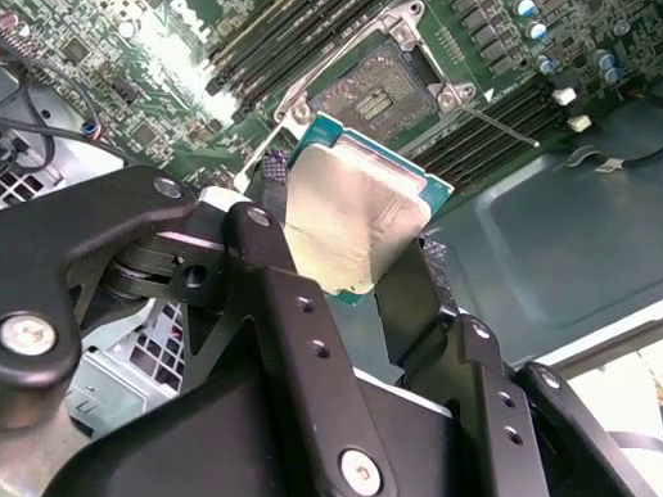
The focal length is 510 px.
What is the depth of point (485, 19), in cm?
26.9
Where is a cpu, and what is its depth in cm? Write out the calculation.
Location: (352, 218)
Edges: (286, 177), (403, 247)
Size in pixels = √((403 - 286)² + (247 - 177)²) = 136 px
Real size ≈ 4.1 cm
Distance from the camera = focal length · real size / size in pixels = 510 · 4.1 / 136 = 15.4 cm
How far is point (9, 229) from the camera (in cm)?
7.5
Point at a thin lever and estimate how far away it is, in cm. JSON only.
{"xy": [497, 123], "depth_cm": 30.2}
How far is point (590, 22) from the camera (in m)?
0.27
